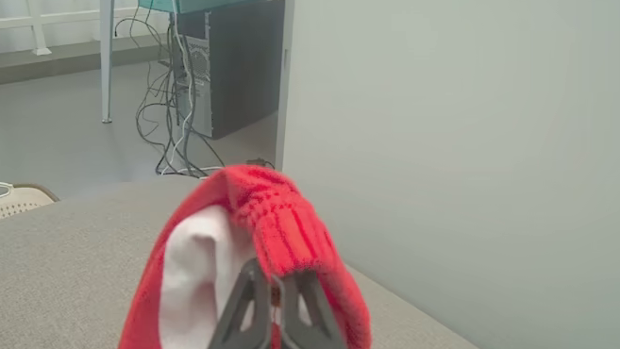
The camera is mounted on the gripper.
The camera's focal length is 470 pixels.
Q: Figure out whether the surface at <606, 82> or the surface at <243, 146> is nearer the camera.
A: the surface at <606, 82>
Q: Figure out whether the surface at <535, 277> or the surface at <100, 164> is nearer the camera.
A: the surface at <535, 277>
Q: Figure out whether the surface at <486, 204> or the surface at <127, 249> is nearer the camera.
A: the surface at <127, 249>
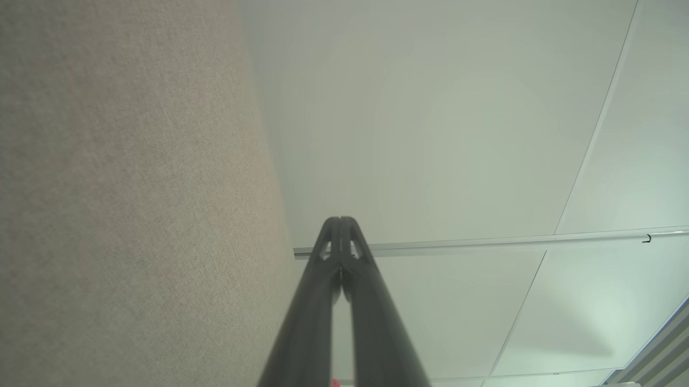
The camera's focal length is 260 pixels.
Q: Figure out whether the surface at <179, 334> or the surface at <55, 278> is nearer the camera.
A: the surface at <55, 278>
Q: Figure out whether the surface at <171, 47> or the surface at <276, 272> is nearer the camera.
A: the surface at <171, 47>
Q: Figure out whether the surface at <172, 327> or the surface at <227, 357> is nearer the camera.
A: the surface at <172, 327>
